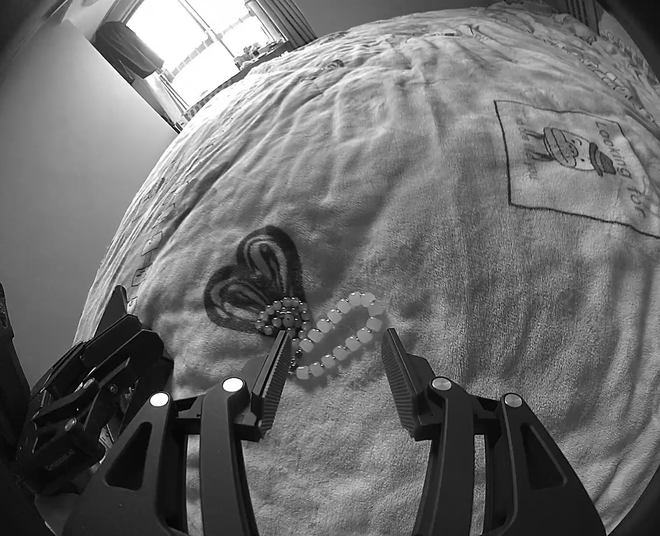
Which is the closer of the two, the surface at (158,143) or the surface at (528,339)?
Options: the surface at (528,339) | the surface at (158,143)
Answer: the surface at (528,339)
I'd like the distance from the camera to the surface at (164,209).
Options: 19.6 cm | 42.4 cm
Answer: 42.4 cm
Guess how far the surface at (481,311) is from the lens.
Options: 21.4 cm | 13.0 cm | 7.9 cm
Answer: 13.0 cm
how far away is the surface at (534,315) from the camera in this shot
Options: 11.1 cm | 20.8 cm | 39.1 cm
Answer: 11.1 cm
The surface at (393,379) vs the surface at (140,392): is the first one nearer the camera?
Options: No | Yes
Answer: Yes
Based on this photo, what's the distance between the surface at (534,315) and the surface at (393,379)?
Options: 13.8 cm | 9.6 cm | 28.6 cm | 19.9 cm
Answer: 9.6 cm
